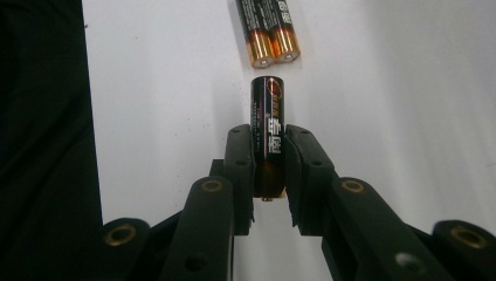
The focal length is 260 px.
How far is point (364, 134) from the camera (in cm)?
14.2
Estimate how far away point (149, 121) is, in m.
0.140
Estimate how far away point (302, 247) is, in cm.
13.0
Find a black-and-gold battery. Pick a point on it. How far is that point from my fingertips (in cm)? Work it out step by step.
Where the fingertips would meet: at (267, 155), depth ≈ 11.2 cm
Black-and-gold battery: at (284, 45), depth ≈ 13.7 cm
Ahead = object depth - fingertip depth = 13.7 - 11.2 = 2.5 cm
Right of the fingertips ≈ 1.1 cm
Down from the fingertips ≈ -5.8 cm
Straight-line distance = √(ahead² + right² + down²) = √(2.5² + 1.1² + (-5.8)²) = 6.4 cm
